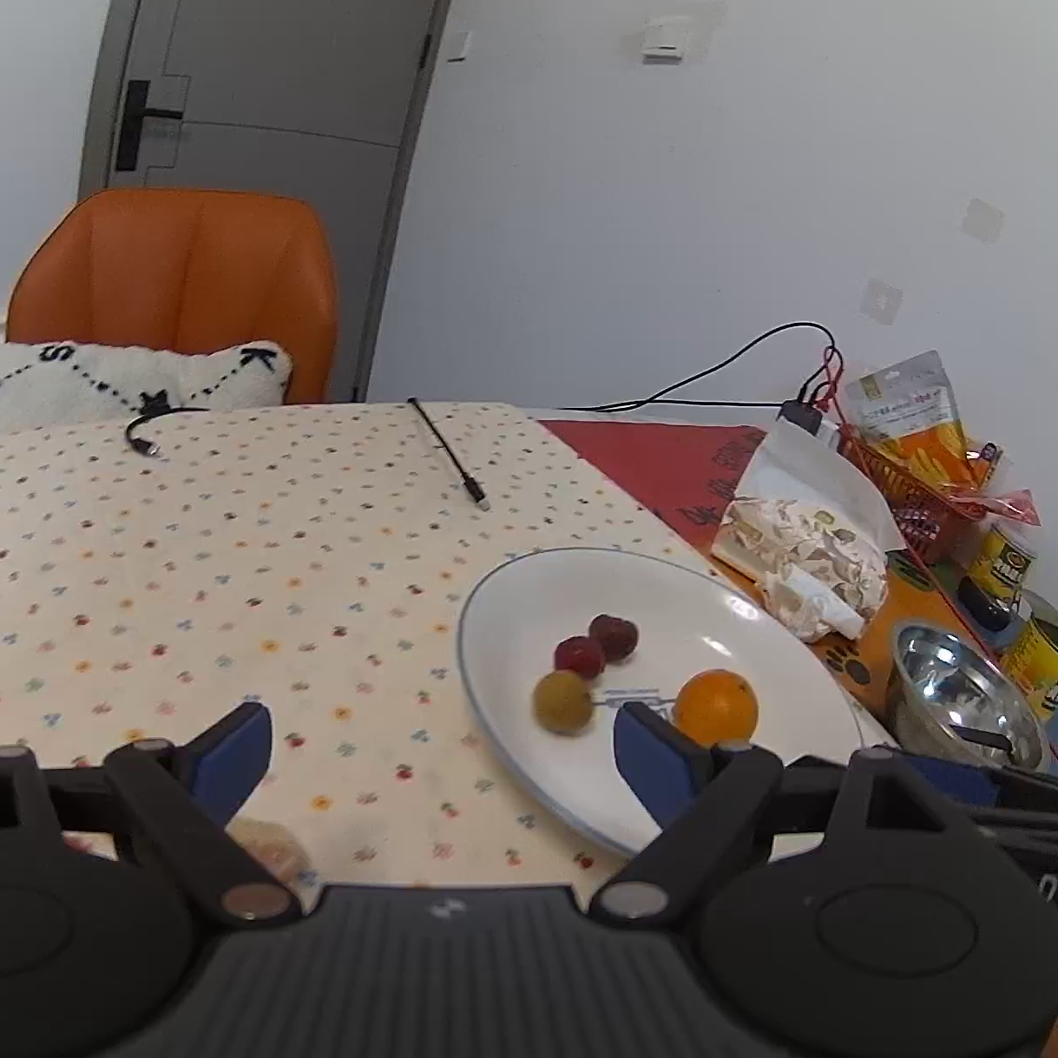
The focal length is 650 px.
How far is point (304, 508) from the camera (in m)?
0.406
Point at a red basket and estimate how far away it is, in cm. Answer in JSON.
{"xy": [932, 525], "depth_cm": 58.6}
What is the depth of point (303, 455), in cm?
46.7
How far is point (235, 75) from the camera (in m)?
1.204
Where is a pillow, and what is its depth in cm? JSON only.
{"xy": [7, 388], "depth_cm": 65.2}
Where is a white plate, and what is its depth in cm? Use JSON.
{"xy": [696, 623], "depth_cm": 35.1}
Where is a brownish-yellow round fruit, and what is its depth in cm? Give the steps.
Pixel: (561, 698)
Endpoints: (532, 706), (590, 698)
Apparent size = sqrt((590 - 532)**2 + (706 - 698)**2) = 59 px
True size ~ 2.6 cm
Distance = focal length * true size / apparent size = 650 * 2.6 / 59 = 28.6 cm
